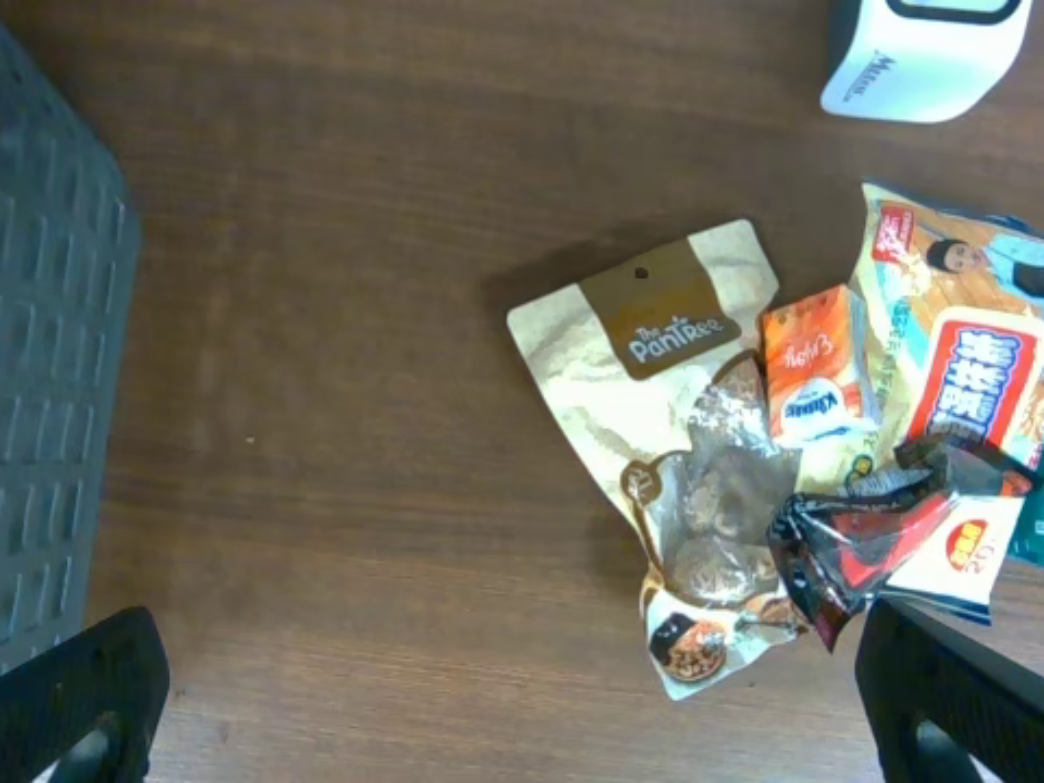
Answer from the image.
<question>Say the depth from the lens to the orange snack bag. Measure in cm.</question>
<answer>around 35.1 centimeters</answer>
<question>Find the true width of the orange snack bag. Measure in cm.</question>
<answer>around 4.7 centimeters</answer>
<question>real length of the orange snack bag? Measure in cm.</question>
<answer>around 7.4 centimeters</answer>
